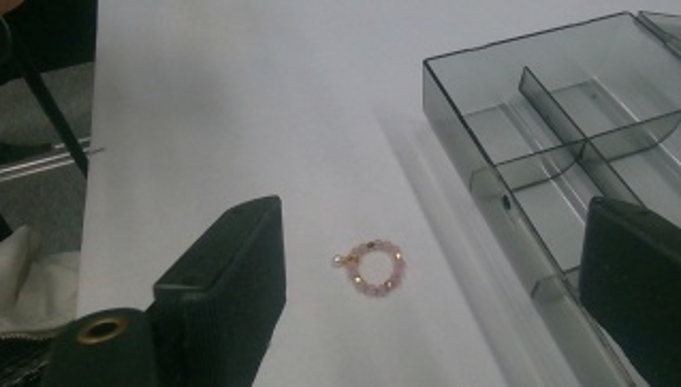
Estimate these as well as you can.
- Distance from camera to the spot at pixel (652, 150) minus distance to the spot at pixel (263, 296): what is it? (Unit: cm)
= 15.2
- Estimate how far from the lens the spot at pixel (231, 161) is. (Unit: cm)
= 26.2
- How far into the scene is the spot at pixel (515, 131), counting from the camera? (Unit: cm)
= 25.3
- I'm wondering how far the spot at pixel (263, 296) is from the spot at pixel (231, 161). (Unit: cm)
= 18.8
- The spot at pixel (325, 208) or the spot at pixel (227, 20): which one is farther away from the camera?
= spot at pixel (227, 20)
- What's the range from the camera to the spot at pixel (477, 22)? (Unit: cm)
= 32.5
